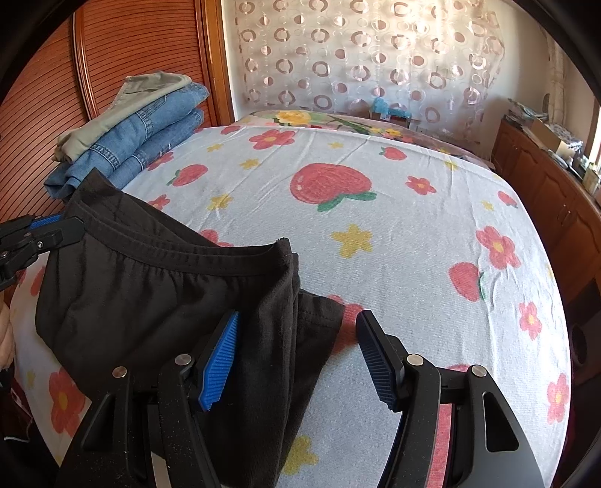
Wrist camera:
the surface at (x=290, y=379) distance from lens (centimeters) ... 10.1
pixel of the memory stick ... Not found
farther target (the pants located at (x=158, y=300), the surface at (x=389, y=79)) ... surface at (x=389, y=79)
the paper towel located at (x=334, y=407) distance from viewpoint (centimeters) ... Not in frame
